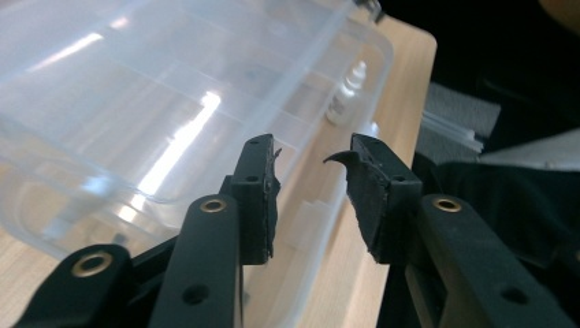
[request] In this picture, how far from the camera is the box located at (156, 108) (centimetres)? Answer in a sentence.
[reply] Relative to the camera, the box located at (156, 108) sits at a depth of 35.1 centimetres.
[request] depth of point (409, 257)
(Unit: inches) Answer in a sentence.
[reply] The distance between the lens and point (409, 257) is 3.2 inches.
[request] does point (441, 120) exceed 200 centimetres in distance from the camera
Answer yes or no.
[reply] no
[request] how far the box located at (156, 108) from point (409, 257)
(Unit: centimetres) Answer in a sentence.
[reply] The Euclidean distance from the box located at (156, 108) to point (409, 257) measures 34.3 centimetres.
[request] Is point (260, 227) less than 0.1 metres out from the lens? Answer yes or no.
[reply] yes
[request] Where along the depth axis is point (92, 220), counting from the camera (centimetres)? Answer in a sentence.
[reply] The camera sees point (92, 220) at a depth of 26.9 centimetres.
